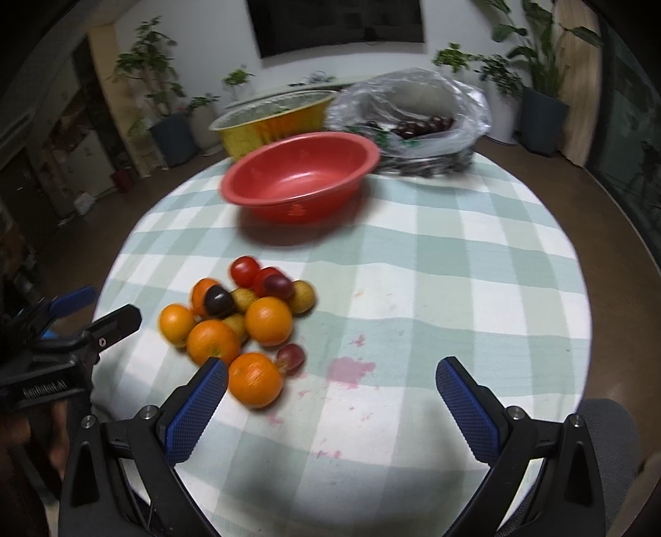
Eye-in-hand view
The camera's distance to the checked tablecloth at x=434, y=269 comes out to 21.7 centimeters.
The real-world distance between the checked tablecloth at x=434, y=269 and the spot at x=402, y=243 is approximately 4.3 centimeters.
By my estimate, the smooth red plastic bowl at x=302, y=182 is 34.1 centimeters from the camera.
The depth gap between the spot at x=350, y=499 and the farther spot at x=196, y=317 is 9.6 centimeters.
